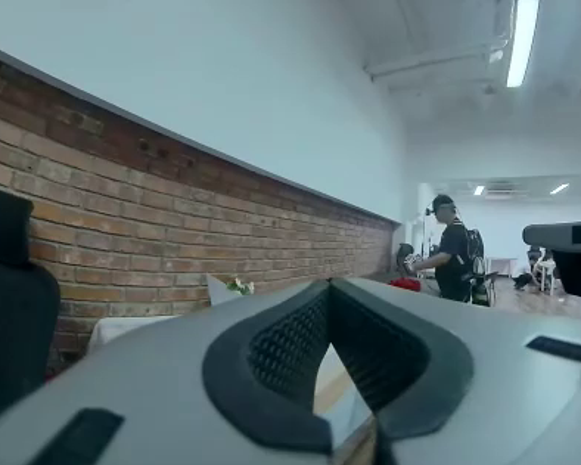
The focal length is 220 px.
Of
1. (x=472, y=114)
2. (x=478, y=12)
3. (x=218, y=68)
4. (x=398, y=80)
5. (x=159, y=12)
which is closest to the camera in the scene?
(x=159, y=12)

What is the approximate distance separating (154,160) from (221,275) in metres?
0.569

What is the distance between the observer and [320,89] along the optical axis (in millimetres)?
1186

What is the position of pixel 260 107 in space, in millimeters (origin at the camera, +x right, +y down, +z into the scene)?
(-147, -541, 875)

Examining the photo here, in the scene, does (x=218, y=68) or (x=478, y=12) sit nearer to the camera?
(x=218, y=68)

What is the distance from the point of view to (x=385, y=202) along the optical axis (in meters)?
2.312

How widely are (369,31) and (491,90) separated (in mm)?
1543

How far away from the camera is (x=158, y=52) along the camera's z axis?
1.701 ft

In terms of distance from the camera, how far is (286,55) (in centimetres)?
92.4

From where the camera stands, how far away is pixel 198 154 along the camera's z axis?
85.8cm

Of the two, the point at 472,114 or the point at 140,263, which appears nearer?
the point at 140,263

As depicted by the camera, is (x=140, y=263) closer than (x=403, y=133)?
Yes

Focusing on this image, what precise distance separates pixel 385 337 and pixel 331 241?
169.0cm

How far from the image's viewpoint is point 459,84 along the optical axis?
1737 millimetres

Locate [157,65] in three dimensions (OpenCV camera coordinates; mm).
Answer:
(-447, -492, 532)

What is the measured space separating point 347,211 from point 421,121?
237.8cm

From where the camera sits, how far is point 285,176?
1067mm

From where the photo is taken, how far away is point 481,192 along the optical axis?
4667 mm

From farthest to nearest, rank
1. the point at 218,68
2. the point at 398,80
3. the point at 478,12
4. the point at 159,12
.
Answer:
1. the point at 398,80
2. the point at 478,12
3. the point at 218,68
4. the point at 159,12

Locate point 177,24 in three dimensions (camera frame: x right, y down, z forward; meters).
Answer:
(-0.426, -0.677, 0.523)

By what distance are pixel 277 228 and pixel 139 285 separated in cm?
73.5

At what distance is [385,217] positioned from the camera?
239.1 cm

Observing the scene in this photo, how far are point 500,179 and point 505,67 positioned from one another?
154.0cm
